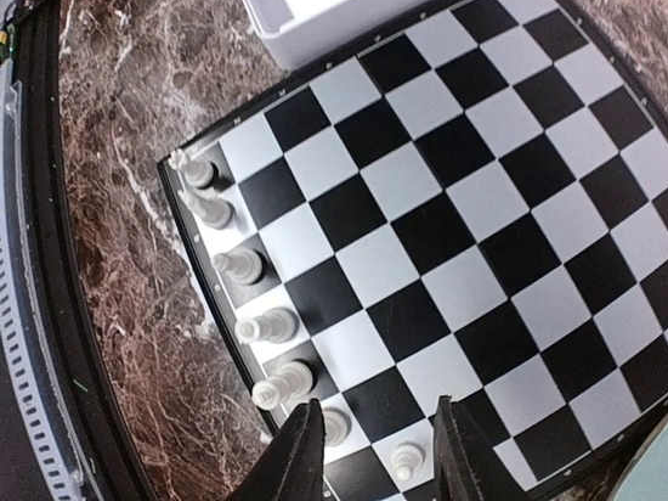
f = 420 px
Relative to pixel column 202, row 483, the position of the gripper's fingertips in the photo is higher.
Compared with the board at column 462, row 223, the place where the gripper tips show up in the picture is lower.
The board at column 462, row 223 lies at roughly 20.4 centimeters from the camera.
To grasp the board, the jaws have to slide right.
